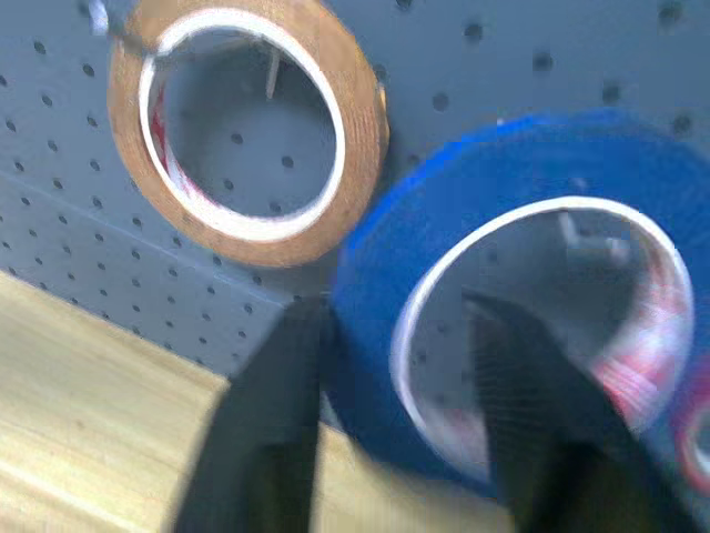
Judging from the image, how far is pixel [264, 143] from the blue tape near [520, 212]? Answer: 0.117 meters
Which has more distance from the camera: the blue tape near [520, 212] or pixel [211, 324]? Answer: pixel [211, 324]
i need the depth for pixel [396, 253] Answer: 0.096 meters
